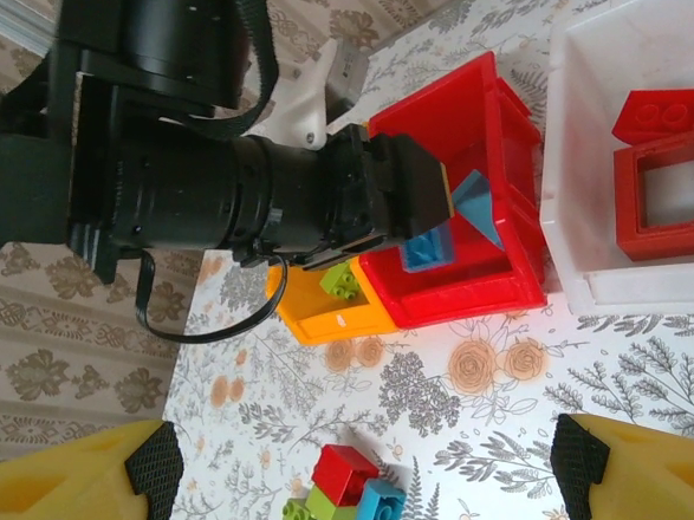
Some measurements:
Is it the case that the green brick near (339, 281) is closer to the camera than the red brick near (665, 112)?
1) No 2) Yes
1) No
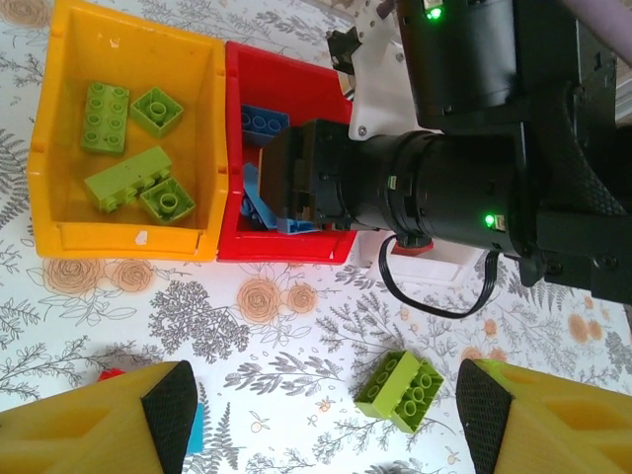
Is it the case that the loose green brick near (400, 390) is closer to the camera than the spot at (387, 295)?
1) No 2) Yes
2) Yes
